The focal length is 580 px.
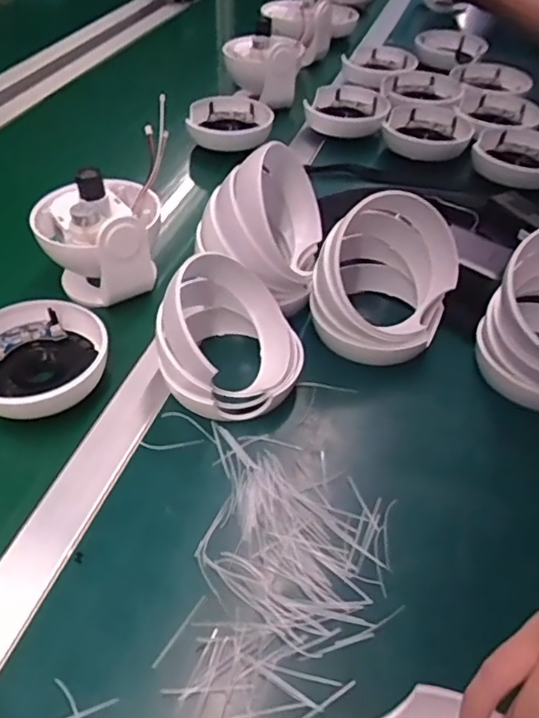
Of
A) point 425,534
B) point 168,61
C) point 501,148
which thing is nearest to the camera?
point 425,534

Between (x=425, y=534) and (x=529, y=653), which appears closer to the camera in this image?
(x=529, y=653)

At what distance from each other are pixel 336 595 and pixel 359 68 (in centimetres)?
89.0

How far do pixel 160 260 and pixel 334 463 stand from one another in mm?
322

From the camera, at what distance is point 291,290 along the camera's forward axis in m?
0.524

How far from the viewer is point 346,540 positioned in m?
0.392

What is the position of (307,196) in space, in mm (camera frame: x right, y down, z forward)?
(36, -155, 571)

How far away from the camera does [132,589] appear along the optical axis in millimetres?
359

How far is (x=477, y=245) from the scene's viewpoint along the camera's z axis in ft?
1.869

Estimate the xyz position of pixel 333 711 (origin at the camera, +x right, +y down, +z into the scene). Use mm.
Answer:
(35, 194, 313)

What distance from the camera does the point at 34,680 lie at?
31.3 cm

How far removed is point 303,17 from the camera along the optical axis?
1013 millimetres

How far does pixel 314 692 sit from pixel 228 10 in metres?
1.622

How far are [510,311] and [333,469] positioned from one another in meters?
0.190

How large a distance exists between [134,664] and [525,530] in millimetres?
272

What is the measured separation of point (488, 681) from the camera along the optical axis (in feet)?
0.797

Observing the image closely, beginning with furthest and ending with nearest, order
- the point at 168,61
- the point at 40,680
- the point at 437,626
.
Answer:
the point at 168,61
the point at 437,626
the point at 40,680

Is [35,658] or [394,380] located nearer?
[35,658]

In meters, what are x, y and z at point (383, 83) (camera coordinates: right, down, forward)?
(0.176, -0.427, 0.937)

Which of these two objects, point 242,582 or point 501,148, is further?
point 501,148

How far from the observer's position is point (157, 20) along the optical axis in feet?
4.381

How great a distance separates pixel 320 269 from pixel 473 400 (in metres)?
0.170

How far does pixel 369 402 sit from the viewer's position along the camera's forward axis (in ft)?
1.585
